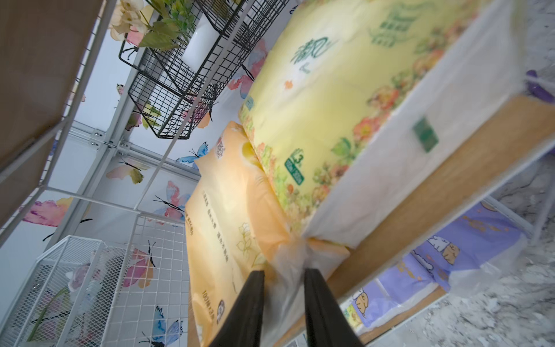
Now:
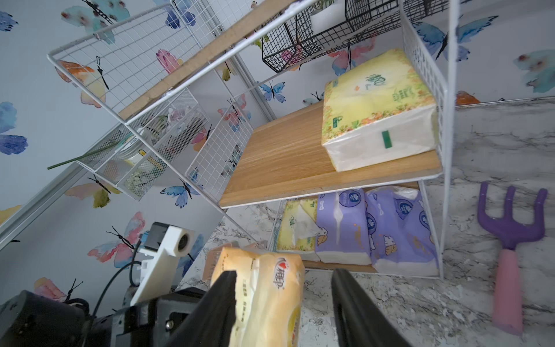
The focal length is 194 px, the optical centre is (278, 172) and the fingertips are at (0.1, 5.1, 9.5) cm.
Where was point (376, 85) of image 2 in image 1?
[319, 56]
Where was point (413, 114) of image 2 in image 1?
[475, 36]
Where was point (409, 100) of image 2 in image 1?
[431, 19]
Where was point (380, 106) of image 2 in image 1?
[370, 78]
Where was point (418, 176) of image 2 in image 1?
[528, 160]
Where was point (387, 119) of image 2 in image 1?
[419, 90]
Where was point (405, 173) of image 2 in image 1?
[497, 171]
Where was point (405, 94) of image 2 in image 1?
[403, 19]
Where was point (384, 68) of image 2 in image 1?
[310, 28]
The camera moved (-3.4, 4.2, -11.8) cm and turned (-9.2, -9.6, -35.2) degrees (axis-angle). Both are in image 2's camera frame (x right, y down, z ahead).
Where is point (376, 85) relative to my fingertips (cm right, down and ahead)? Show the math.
Match in image 1: (319, 56)
Lens distortion: small
Without the rotation = (319, 56) rotated by (9.2, 9.6, 35.2) degrees = (443, 65)
Shift in x = 443 − 376 = 67 px
Pixels from centre = 443 − 278 = 165 px
Depth = (focal length × move right − pixels from centre × move ahead) ÷ shift = (194 × (-3.4) − 165 × (-11.8)) ÷ 67 = (-659.6 − (-1947)) ÷ 67 = 1287.4 ÷ 67 = 19.2 cm
Right of the camera ≈ 9.6 cm
Down from the camera ≈ -8.0 cm
Offset = (right, down, depth) − fingertips = (9.6, -8.0, 19.2) − (0.1, 5.1, 9.5) = (9.5, -13.1, 9.7) cm
Would closing now pinch that exact spot? no
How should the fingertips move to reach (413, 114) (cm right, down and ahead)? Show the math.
Match in image 1: (475, 36)
Lens distortion: small
Without the rotation = (475, 36) rotated by (9.2, 9.6, 35.2) degrees = (656, 153)
Shift in x = 656 − 413 = 243 px
Pixels from centre = 656 − 278 = 378 px
Depth = (focal length × move right − pixels from centre × move ahead) ÷ shift = (194 × (-3.4) − 378 × (-11.8)) ÷ 243 = (-659.6 − (-4460.4)) ÷ 243 = 3800.8 ÷ 243 = 15.6 cm
Right of the camera ≈ 10.8 cm
Down from the camera ≈ -4.3 cm
Offset = (right, down, depth) − fingertips = (10.8, -4.3, 15.6) − (0.1, 5.1, 9.5) = (10.7, -9.4, 6.1) cm
Would closing now pinch that exact spot? no
